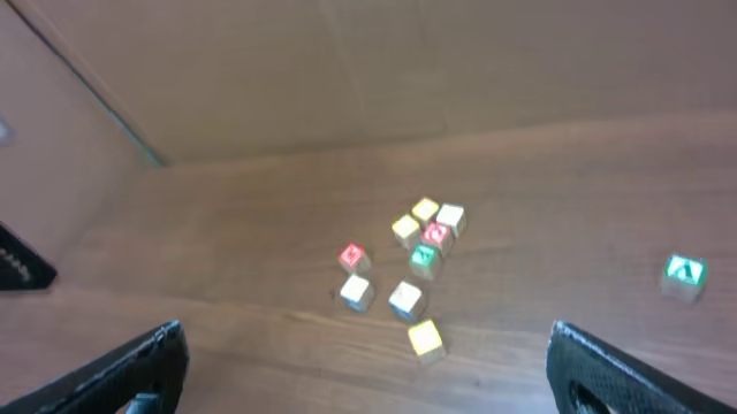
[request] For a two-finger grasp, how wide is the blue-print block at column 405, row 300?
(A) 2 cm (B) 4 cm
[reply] B
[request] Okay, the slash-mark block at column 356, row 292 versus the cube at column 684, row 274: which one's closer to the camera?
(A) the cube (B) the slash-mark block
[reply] A
